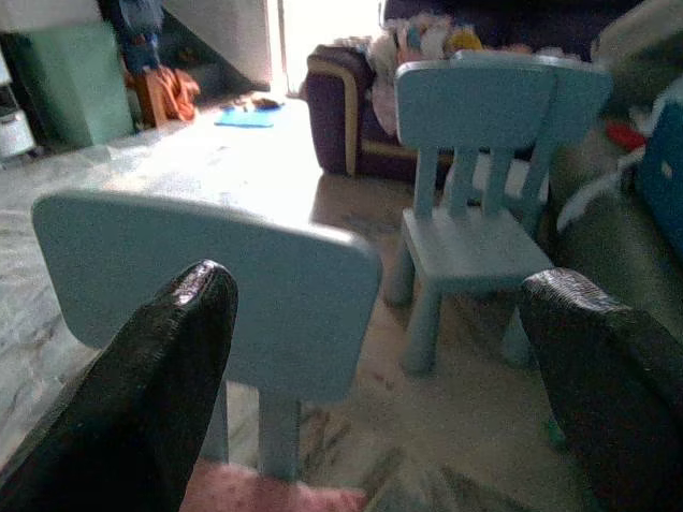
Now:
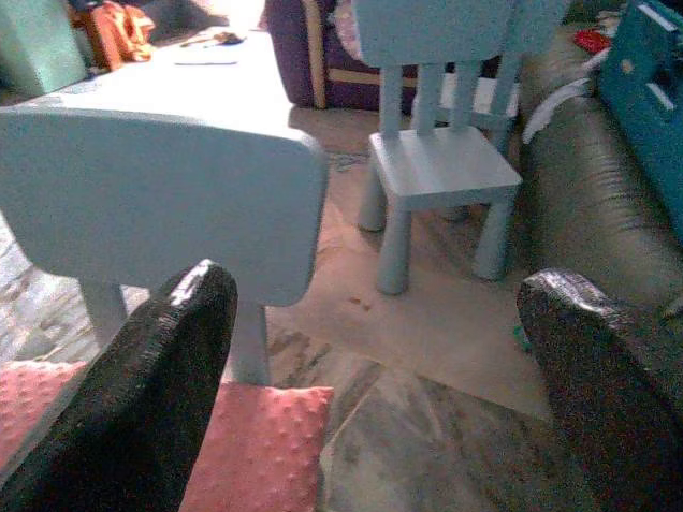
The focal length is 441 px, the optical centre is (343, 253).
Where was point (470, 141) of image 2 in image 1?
[502, 223]
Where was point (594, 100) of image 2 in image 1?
[631, 197]
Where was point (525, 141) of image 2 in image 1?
[558, 228]
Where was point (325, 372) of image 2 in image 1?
[345, 454]
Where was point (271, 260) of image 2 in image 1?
[313, 356]
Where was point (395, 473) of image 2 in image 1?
out of view
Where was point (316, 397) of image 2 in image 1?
[346, 503]
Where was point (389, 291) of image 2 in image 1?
[414, 371]
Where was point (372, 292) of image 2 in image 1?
[396, 370]
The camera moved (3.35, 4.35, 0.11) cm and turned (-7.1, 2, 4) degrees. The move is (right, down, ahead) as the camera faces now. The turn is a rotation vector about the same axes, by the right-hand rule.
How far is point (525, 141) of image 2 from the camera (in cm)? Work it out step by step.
In image 1: (558, 228)
Lens distortion: small
Corrected for the turn = (558, 228) rotated by (7.1, -2, -4) degrees = (539, 159)
Disparity in y = 159 - 141 = 18 px
Pixels from centre = 159 - 253 = -94 px
Depth = (focal length · move down - pixels from centre · move ahead) / disparity = (441 · 4.35 - (-94) · 0.11) / 18 = (1918.35 - (-10.34)) / 18 = 1928.69 / 18 = 107.1 cm
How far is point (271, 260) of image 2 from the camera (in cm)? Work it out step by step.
In image 1: (313, 356)
Lens distortion: small
Corrected for the turn = (313, 356) rotated by (7.1, -2, -4) degrees = (304, 302)
Disparity in y = 302 - 260 = 42 px
Pixels from centre = 302 - 253 = 49 px
Depth = (focal length · move down - pixels from centre · move ahead) / disparity = (441 · 4.35 - 49 · 0.11) / 42 = (1918.35 - 5.39) / 42 = 1912.96 / 42 = 45.5 cm
